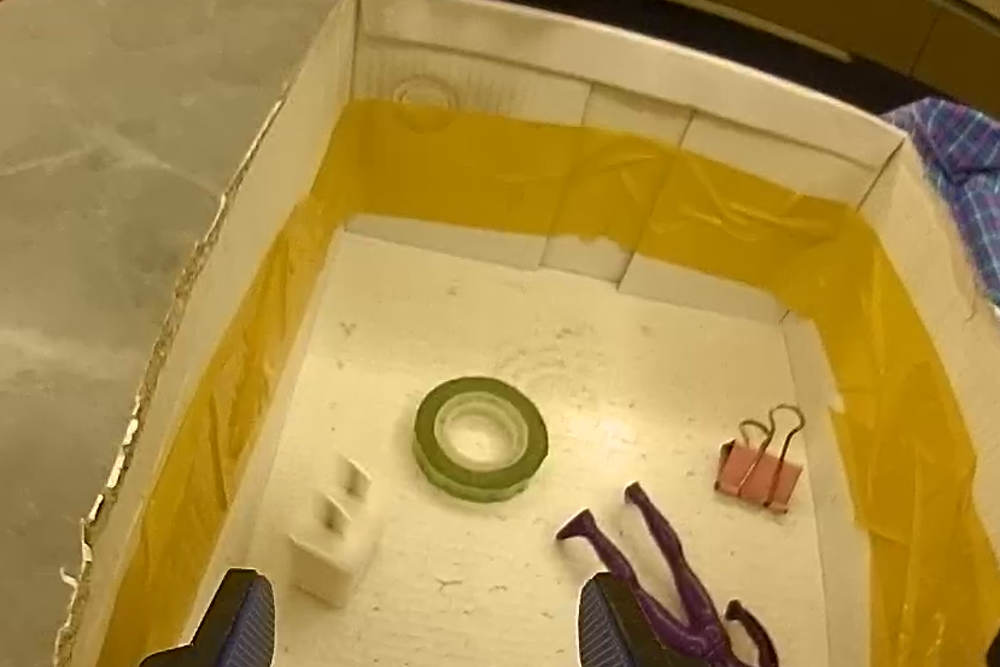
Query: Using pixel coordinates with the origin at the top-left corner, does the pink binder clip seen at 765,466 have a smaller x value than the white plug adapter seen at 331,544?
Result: No.
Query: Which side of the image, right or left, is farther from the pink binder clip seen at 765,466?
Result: Left.
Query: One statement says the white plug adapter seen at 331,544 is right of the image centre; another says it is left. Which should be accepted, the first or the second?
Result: The second.
